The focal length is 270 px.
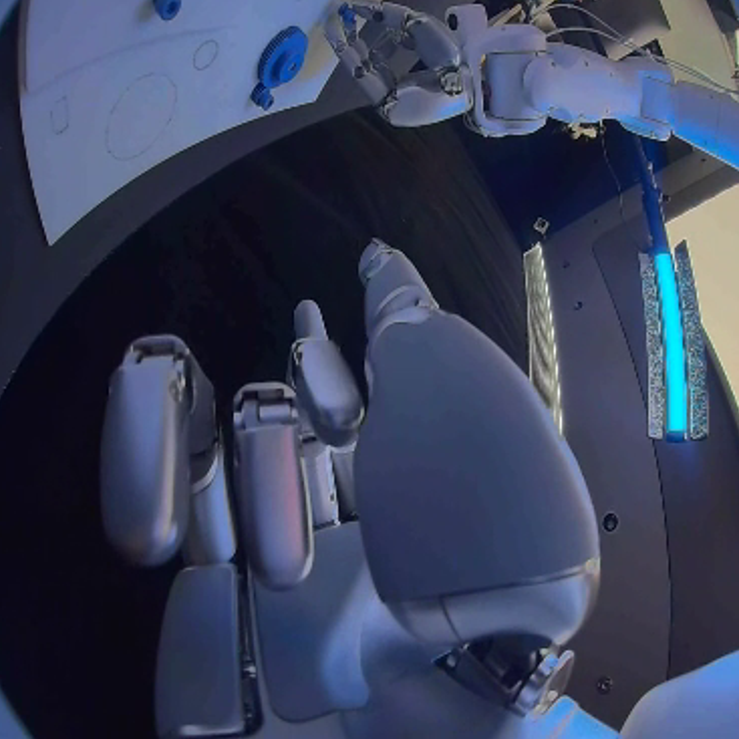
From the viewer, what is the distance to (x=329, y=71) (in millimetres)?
304

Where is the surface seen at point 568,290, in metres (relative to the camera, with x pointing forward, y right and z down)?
(2.074, 1.857, -0.582)

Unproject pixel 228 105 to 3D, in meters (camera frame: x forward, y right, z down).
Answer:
(0.208, -0.149, -0.216)

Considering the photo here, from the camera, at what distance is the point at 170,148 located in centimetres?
18.4

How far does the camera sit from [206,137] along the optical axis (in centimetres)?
23.2

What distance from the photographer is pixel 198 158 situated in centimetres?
24.3

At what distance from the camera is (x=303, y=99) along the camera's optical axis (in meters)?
0.321

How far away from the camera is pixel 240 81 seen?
193 millimetres

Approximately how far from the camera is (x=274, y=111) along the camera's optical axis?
0.967 ft

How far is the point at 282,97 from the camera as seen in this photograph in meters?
0.281

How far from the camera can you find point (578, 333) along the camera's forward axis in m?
1.815
